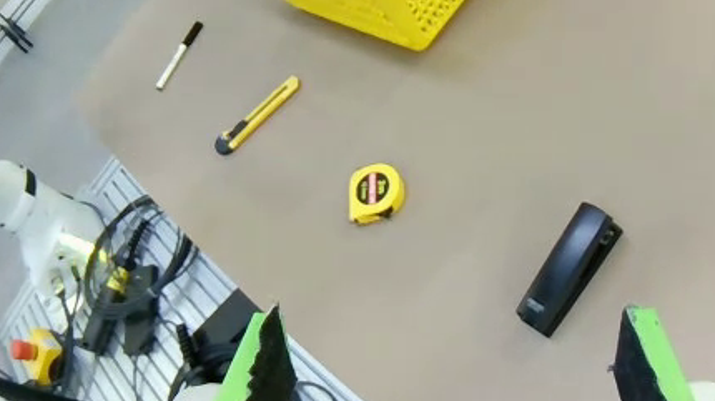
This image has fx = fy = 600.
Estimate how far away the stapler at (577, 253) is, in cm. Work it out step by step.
Physical span ≈ 11.3 cm
Edges: (530, 325), (605, 213)
Span in pixels = sqrt((605 - 530)^2 + (325 - 213)^2) = 135 px
Distance = focal length * physical span / span in pixels = 600 * 11.3 / 135 = 50.2 cm
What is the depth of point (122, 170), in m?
1.07
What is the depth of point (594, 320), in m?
0.50
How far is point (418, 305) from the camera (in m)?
0.57
